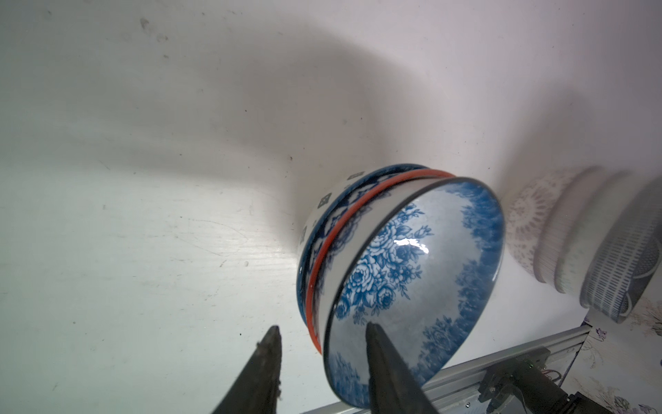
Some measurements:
L/R offset from the gripper to the blue floral bowl at [412, 265] (centimeters; use signs: + is right):
6
jaw tips to the blue floral bowl at [412, 265] forward along the approach axis (centimeters):
7
